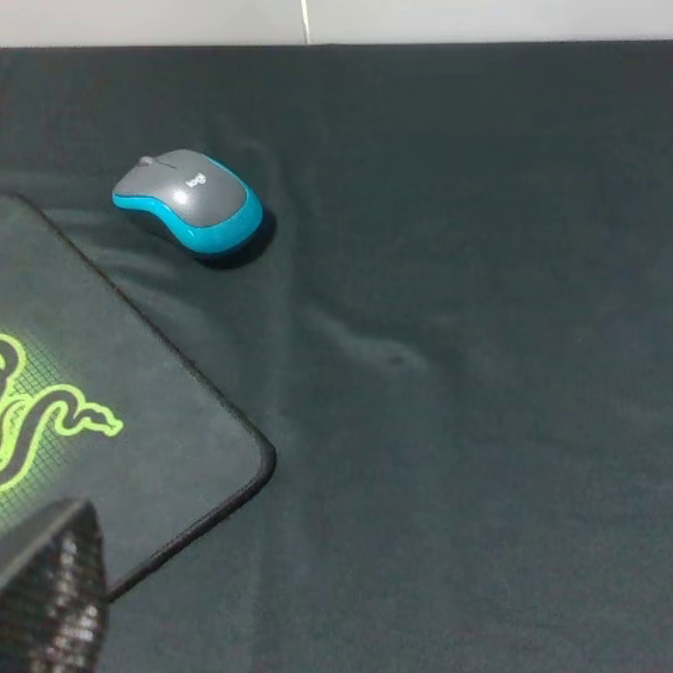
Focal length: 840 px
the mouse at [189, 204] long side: 8 centimetres
